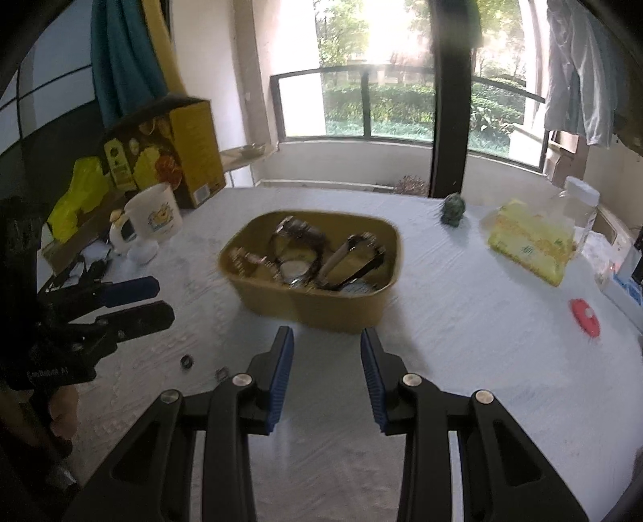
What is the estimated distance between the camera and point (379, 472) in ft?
0.392

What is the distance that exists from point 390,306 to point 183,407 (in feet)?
0.653

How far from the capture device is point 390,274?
0.772ft

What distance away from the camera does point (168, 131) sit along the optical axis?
0.334 m

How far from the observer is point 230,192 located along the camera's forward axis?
0.492 metres

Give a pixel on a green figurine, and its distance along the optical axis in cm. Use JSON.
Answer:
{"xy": [453, 209], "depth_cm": 31.3}

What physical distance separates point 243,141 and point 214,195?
162.0 centimetres

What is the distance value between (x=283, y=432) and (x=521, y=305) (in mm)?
259

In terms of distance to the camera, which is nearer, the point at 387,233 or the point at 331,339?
the point at 331,339

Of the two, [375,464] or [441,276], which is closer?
[375,464]

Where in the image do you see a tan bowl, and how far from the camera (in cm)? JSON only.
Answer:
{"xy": [281, 293], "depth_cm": 19.1}

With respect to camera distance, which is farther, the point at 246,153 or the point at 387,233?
the point at 246,153

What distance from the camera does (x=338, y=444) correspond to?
0.139m

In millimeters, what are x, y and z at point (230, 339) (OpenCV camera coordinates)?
(-90, 67, 215)

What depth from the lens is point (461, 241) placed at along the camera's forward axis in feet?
0.970

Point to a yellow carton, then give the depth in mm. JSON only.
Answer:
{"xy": [189, 157], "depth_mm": 394}

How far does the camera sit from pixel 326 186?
2029mm

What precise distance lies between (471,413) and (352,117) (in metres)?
2.069

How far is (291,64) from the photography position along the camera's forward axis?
4.879 ft

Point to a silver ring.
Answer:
(220, 374)

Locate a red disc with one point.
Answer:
(585,317)

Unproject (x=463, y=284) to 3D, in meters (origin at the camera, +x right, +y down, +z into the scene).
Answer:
(0.151, 0.017, 0.238)

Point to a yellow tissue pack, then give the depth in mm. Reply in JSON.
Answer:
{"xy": [531, 241], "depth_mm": 225}
